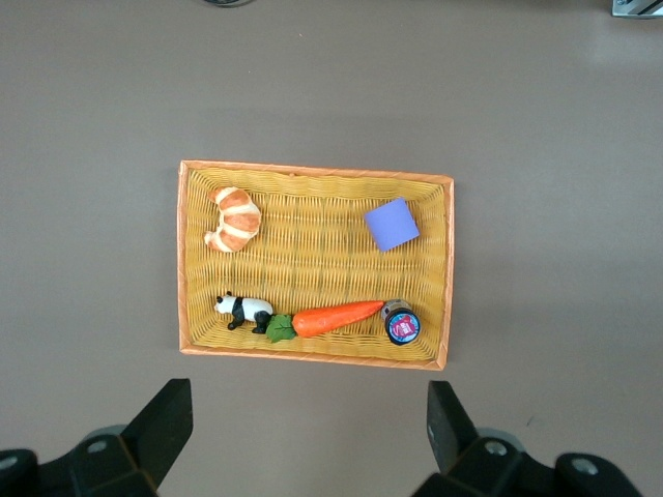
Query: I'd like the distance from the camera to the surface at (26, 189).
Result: I'd say 64.2 centimeters.
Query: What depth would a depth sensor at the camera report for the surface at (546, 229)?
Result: Somewhere near 63.6 centimeters.
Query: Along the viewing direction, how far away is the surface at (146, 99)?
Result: 63.1 centimeters.
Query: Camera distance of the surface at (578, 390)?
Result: Its depth is about 65.2 centimeters.
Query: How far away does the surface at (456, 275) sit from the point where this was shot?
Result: The depth is 64.2 centimeters.
